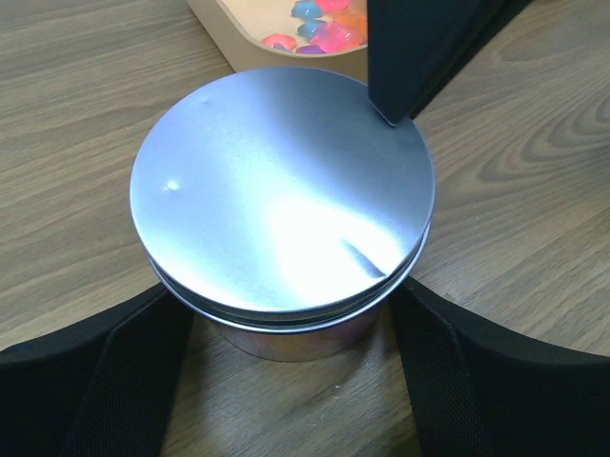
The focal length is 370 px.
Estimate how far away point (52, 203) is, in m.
0.175
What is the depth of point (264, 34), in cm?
23.9
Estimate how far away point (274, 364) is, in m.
0.138
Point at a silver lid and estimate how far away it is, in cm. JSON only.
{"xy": [282, 204], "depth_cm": 9.5}
